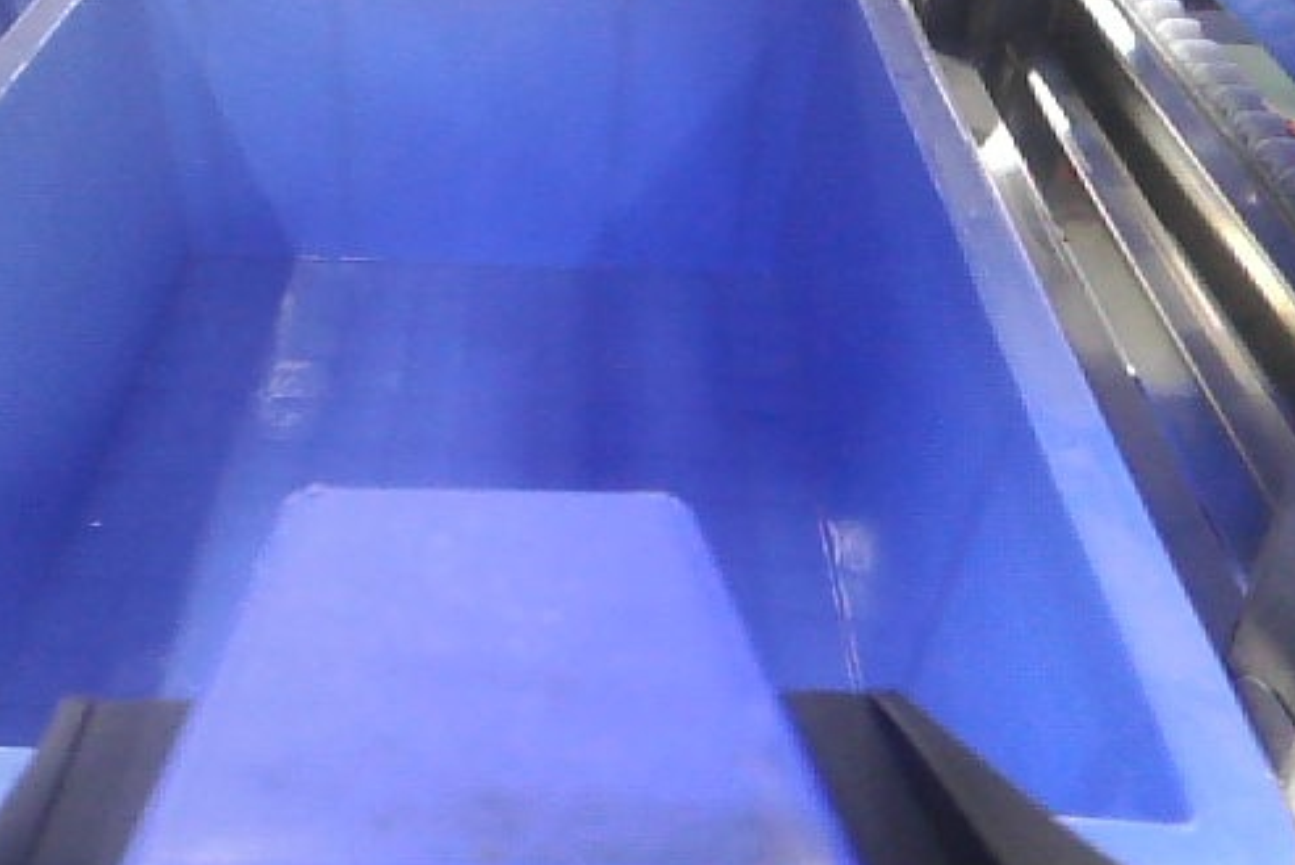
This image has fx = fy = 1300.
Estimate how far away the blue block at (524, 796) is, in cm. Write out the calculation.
Real size ≈ 3.7 cm
Edge pixels: (156, 796), (820, 796)
Size in pixels = 820 - 156 = 664 px
Distance from the camera = focal length * real size / size in pixels = 1300 * 3.7 / 664 = 7.2 cm
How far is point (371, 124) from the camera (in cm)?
64.0
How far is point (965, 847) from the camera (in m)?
0.087
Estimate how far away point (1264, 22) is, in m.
0.888
